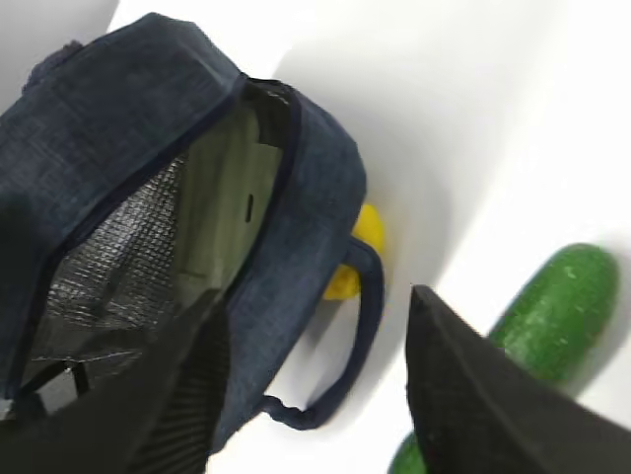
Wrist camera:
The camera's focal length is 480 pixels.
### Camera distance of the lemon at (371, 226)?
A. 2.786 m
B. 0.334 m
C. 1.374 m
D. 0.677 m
B

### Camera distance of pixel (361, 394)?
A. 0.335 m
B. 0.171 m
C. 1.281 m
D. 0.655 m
A

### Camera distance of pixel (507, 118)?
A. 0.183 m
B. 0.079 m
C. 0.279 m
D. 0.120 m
C

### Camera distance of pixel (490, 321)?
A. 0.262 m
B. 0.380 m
A

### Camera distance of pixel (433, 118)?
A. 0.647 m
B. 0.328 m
B

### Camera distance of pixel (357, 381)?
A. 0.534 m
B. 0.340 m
B

